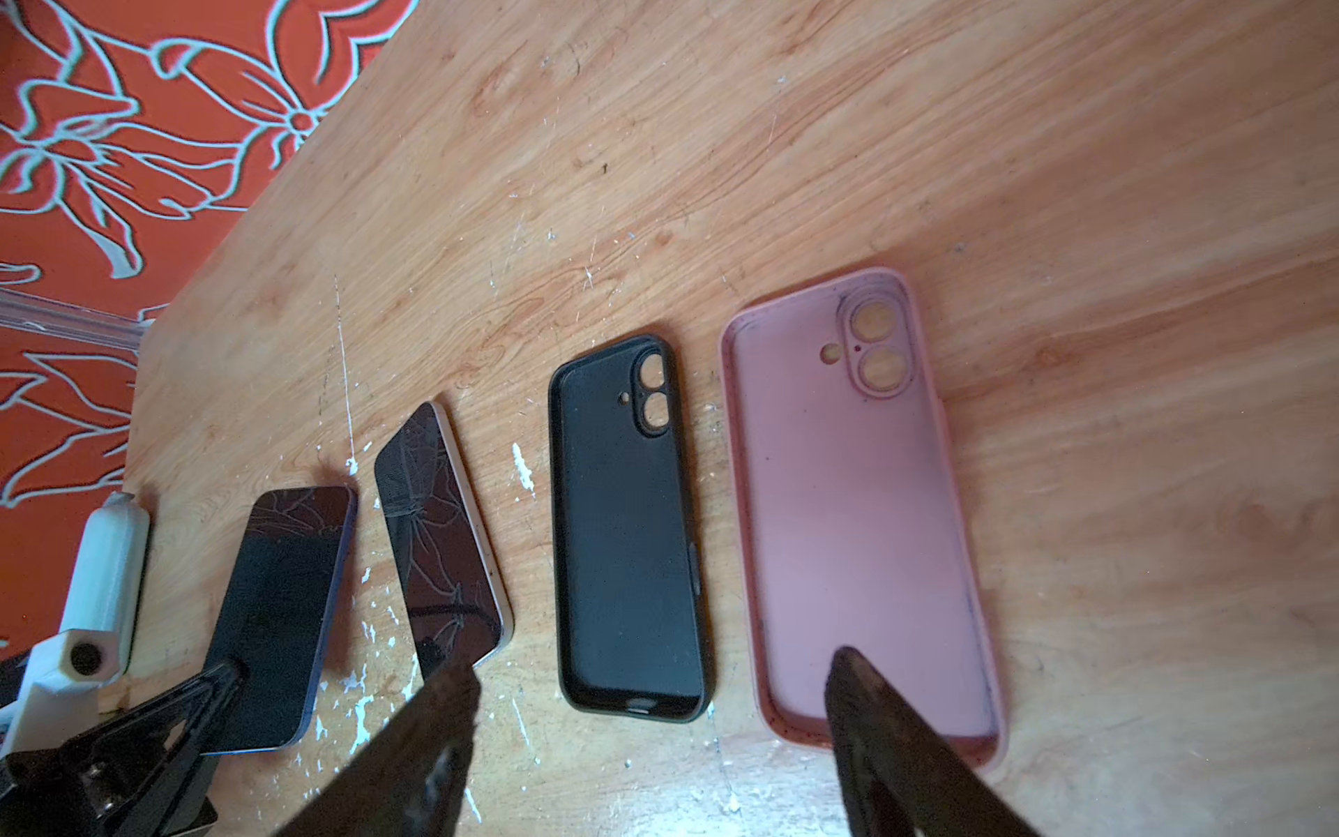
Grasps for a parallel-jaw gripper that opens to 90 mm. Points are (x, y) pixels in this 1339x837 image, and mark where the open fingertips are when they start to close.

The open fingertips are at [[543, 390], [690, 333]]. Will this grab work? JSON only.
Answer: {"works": false, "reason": "off_balance"}

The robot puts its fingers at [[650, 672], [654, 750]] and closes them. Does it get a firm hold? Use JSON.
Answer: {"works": true}

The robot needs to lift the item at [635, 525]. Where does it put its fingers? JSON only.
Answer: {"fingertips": [[549, 528], [711, 504]]}

